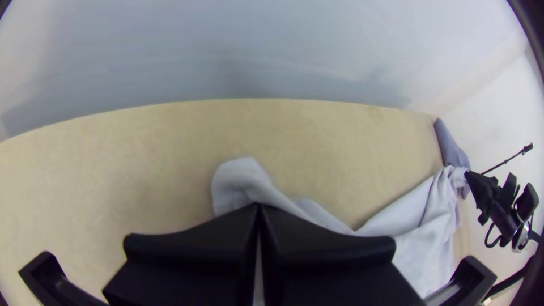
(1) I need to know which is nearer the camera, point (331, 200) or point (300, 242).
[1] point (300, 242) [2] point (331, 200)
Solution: [1] point (300, 242)
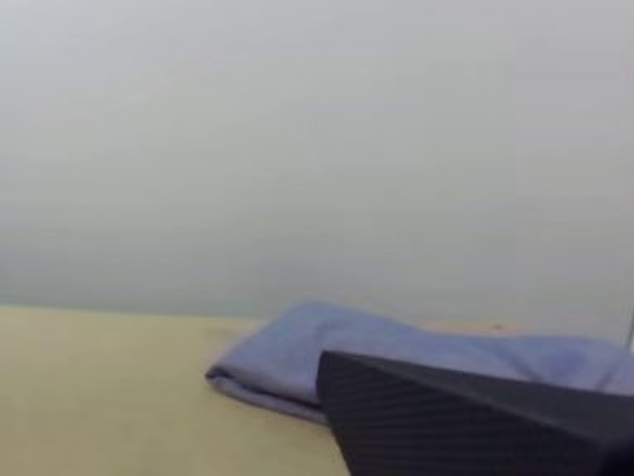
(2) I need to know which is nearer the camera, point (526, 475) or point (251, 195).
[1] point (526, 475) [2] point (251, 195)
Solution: [1] point (526, 475)
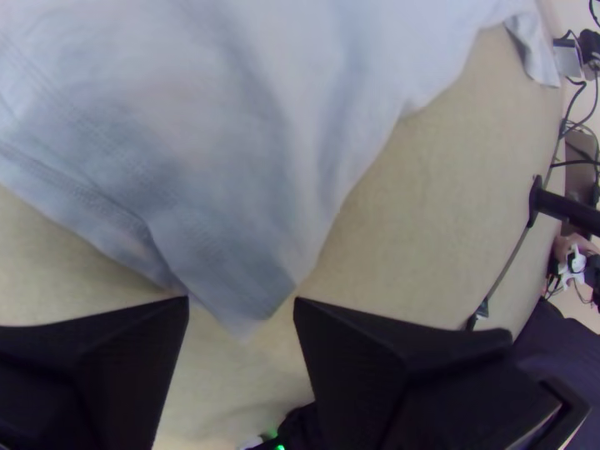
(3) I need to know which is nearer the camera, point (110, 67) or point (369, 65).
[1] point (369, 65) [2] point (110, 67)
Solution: [2] point (110, 67)
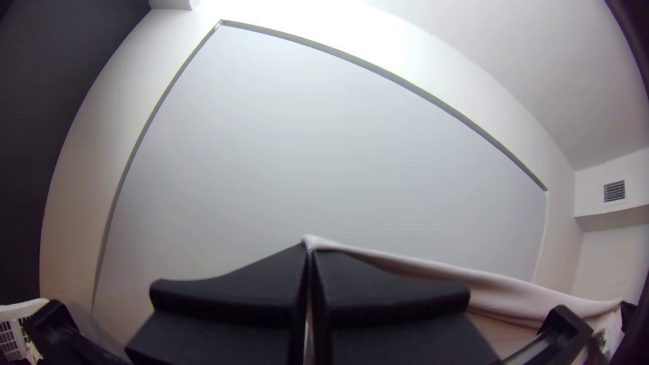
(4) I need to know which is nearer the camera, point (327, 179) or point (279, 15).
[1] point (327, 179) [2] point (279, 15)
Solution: [1] point (327, 179)
